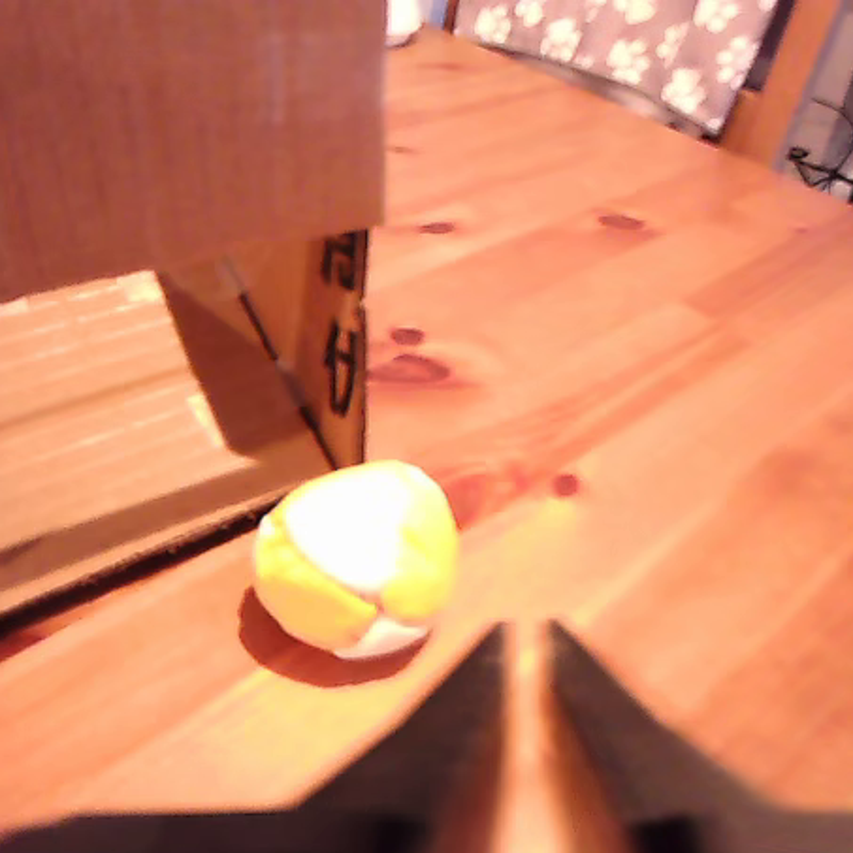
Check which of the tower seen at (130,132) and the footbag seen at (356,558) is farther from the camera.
the footbag
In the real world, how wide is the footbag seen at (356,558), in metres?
0.058 metres
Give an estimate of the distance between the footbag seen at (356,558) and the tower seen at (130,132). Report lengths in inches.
4.4 inches
